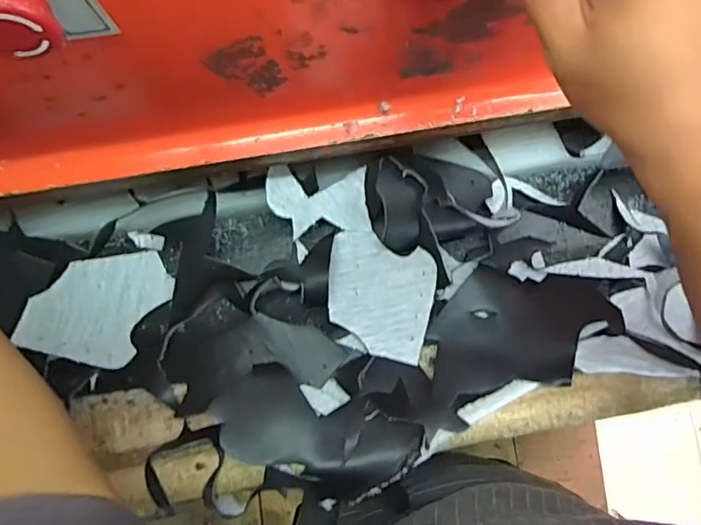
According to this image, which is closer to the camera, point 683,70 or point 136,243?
point 683,70

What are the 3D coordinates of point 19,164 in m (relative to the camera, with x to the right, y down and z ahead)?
(-0.239, -0.070, 0.406)

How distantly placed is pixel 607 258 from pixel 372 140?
0.243m

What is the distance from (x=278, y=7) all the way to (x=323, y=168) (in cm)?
17.8

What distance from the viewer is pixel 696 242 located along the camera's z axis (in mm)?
253

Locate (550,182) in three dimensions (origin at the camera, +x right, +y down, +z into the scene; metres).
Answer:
(0.190, -0.075, 0.497)

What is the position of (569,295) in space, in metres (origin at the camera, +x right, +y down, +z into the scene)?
(0.192, 0.029, 0.453)

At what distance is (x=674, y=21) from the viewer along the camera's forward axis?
0.194 meters

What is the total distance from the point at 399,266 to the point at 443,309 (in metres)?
0.054

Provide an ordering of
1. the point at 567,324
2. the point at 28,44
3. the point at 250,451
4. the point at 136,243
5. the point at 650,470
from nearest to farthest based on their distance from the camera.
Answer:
the point at 28,44 < the point at 250,451 < the point at 567,324 < the point at 136,243 < the point at 650,470

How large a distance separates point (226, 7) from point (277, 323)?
252mm

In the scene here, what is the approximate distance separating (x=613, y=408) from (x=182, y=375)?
0.356 m

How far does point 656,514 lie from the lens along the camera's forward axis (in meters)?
1.518

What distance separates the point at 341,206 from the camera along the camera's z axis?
0.472 metres

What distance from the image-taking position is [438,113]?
405mm

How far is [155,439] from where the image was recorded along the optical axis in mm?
447

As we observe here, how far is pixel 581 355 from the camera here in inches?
16.61

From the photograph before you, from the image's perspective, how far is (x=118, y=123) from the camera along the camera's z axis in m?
0.415

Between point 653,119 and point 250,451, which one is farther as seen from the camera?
point 250,451

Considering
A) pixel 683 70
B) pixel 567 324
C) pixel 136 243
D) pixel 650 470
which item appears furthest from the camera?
pixel 650 470

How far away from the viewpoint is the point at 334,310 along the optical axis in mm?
461

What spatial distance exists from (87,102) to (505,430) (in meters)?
0.371

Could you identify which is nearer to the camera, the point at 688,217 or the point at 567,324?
the point at 688,217
